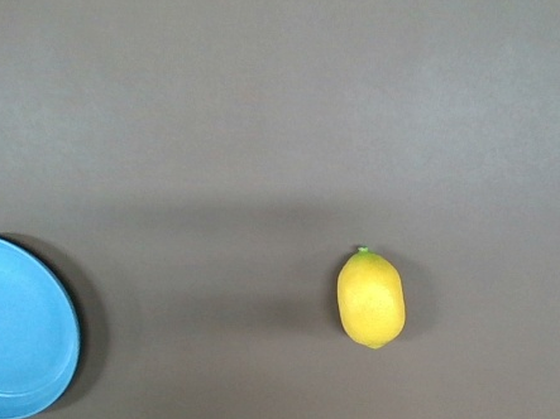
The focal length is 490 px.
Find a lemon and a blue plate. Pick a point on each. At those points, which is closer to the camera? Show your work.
Lemon: at (368, 283), depth ≈ 41.9 cm
Blue plate: at (12, 333), depth ≈ 49.8 cm
Depths: 41.9 < 49.8
Closer: lemon
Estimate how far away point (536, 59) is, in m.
0.42
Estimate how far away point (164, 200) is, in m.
0.47
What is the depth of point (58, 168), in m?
0.47
